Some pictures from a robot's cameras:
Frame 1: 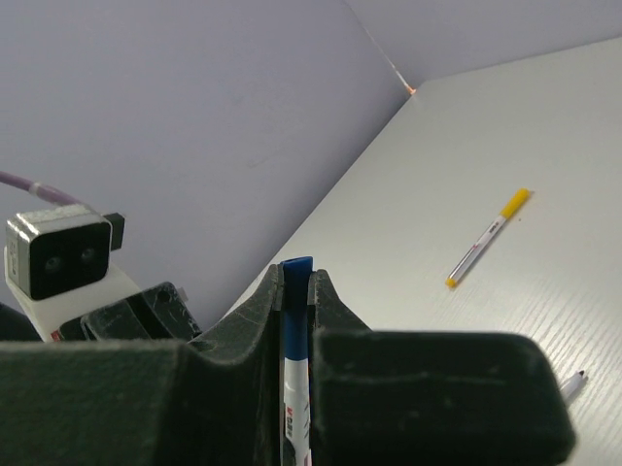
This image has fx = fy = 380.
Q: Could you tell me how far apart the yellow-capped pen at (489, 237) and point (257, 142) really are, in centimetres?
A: 50.0
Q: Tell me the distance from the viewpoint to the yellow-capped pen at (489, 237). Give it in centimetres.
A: 42.3
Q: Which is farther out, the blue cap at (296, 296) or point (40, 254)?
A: point (40, 254)
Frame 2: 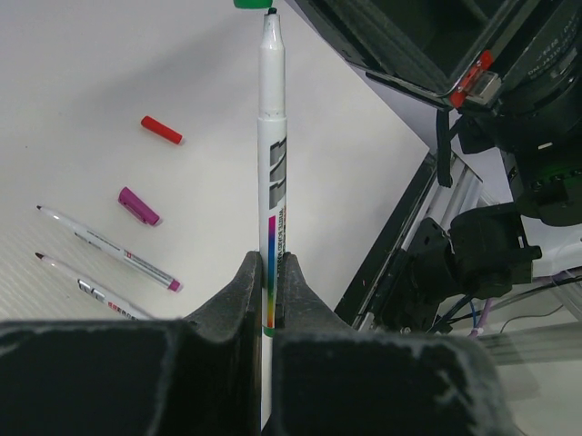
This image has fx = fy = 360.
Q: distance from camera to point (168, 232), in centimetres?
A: 33.6
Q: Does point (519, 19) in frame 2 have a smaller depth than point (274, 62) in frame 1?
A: Yep
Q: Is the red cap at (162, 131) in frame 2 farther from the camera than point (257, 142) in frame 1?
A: Nope
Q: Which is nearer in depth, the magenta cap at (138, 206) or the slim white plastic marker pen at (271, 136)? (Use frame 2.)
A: slim white plastic marker pen
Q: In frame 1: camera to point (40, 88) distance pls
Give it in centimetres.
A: 59.4
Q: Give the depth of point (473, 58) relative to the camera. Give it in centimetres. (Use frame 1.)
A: 70.4
